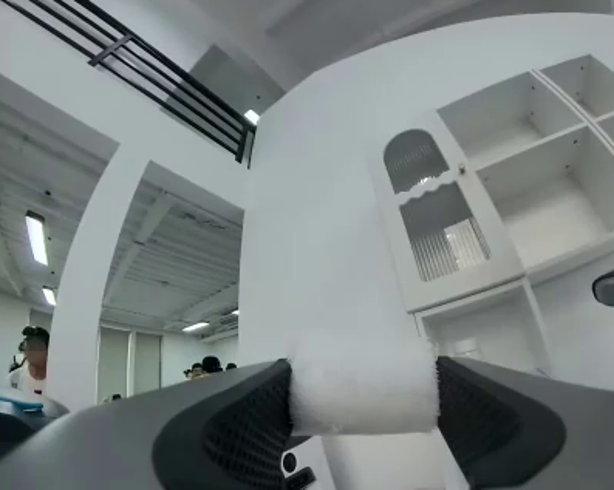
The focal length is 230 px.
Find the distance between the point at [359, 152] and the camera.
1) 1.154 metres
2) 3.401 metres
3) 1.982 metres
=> 1) 1.154 metres
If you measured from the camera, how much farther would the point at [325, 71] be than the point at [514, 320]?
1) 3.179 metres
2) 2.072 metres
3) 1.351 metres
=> 3) 1.351 metres
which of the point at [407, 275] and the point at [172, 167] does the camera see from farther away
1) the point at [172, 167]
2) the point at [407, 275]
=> 1) the point at [172, 167]
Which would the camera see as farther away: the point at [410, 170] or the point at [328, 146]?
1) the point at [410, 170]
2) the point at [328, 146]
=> 2) the point at [328, 146]
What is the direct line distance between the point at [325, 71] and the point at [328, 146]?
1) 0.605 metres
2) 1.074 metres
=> 2) 1.074 metres
